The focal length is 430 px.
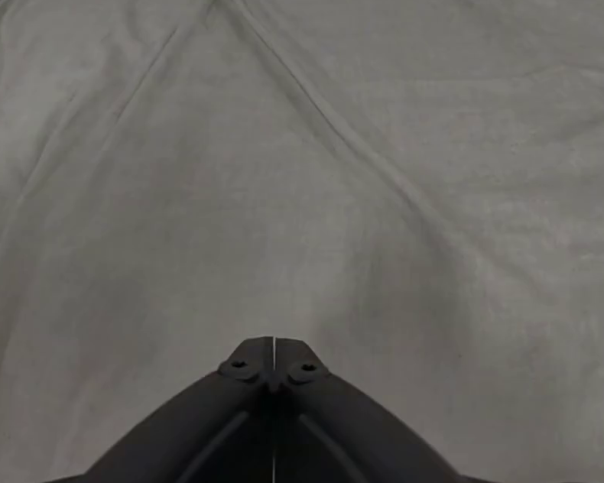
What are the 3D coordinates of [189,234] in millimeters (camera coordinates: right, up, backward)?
(-61, 3, -233)

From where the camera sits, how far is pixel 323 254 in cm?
21.9

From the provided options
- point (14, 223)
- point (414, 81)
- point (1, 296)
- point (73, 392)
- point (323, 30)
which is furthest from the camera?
point (323, 30)

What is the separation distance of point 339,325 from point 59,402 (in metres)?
0.14

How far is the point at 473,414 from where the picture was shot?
16.7 centimetres

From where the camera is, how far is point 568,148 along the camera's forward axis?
0.24 metres

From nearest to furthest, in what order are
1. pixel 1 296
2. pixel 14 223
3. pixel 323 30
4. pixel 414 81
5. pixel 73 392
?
pixel 73 392
pixel 1 296
pixel 14 223
pixel 414 81
pixel 323 30

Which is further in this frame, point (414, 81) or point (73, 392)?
point (414, 81)

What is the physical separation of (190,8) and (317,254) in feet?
1.09

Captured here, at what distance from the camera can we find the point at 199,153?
268 mm

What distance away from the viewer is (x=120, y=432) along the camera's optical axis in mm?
175

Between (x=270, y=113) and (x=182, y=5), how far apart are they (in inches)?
9.19

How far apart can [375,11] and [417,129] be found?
17.0 centimetres

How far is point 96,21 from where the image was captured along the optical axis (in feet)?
1.38

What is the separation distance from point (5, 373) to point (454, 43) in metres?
0.38

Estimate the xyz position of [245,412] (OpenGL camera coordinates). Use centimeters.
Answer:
(-1.0, -3.3, -8.0)

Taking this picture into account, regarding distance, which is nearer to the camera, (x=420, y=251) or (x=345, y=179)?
(x=420, y=251)

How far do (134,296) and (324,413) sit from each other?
163mm

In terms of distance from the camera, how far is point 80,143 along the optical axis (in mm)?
284

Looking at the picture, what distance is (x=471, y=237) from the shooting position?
0.21 m

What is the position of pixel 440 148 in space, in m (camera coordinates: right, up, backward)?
(0.084, 0.053, -0.250)

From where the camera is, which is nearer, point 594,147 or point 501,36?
point 594,147

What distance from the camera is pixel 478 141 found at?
25.0cm
